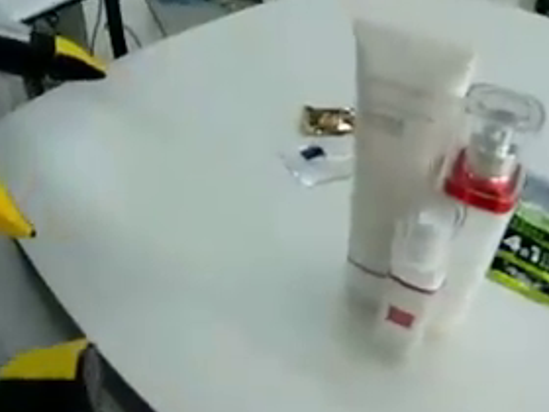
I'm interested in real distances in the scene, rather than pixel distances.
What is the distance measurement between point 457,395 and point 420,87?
0.187 meters

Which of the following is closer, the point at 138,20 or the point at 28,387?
the point at 28,387

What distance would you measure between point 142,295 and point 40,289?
0.099m

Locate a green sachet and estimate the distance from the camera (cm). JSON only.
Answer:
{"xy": [542, 244], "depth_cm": 29.7}

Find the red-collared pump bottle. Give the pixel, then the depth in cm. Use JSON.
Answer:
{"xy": [485, 205], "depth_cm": 17.4}

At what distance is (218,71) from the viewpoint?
0.573m

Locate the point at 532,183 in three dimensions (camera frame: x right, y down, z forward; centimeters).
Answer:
(25.5, -1.7, 35.3)

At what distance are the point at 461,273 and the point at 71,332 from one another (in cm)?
27.0

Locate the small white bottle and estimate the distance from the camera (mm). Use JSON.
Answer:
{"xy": [404, 273], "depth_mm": 190}

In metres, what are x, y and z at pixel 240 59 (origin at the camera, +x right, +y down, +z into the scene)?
(-0.057, -0.222, 0.603)

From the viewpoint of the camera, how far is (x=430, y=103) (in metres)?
0.173

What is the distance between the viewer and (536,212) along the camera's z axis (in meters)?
0.322

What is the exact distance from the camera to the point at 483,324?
0.255 metres

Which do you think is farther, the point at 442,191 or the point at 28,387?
the point at 442,191

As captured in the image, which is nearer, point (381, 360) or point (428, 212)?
point (428, 212)

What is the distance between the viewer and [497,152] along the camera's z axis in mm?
164

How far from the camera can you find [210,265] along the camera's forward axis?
1.033ft

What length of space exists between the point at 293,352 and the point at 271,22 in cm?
65.5

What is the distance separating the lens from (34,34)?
242mm

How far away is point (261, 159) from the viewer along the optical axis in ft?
1.352
